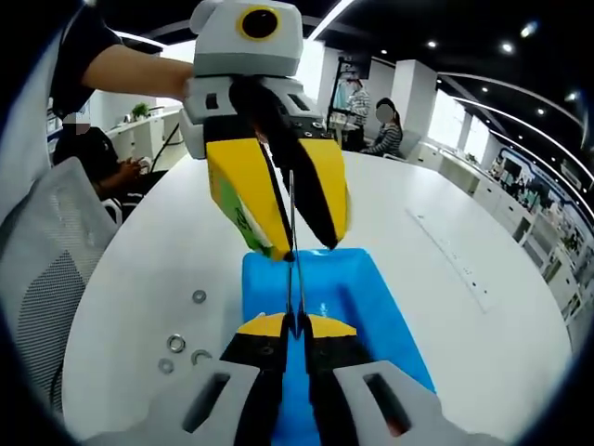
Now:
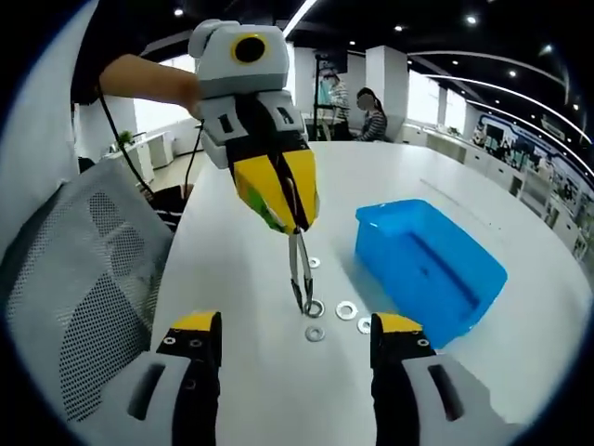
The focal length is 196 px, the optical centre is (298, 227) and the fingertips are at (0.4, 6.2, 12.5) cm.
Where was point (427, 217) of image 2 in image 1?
[362, 272]
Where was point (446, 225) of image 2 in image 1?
[378, 285]
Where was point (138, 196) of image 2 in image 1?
[91, 194]
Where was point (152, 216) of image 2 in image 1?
[100, 212]
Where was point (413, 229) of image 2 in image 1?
[346, 283]
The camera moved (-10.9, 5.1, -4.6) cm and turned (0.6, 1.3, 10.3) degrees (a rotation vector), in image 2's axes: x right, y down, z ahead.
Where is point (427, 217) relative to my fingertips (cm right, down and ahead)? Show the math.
In image 1: (362, 272)
Lens distortion: too large to triangulate
Depth ≈ 22.9 cm
Right of the camera ≈ 17.9 cm
Down from the camera ≈ -1.3 cm
Offset = (right, down, depth) - fingertips = (17.9, -1.3, 22.9) - (0.4, 6.2, 12.5) = (17.5, -7.5, 10.4) cm
Would closing now pinch that exact spot? no
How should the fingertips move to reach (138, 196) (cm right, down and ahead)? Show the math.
In image 1: (91, 194)
Lens distortion: too large to triangulate
Depth ≈ 21.0 cm
Right of the camera ≈ -22.8 cm
Down from the camera ≈ -4.4 cm
Offset = (right, down, depth) - fingertips = (-22.8, -4.4, 21.0) - (0.4, 6.2, 12.5) = (-23.2, -10.6, 8.5) cm
Would closing now pinch that exact spot? no
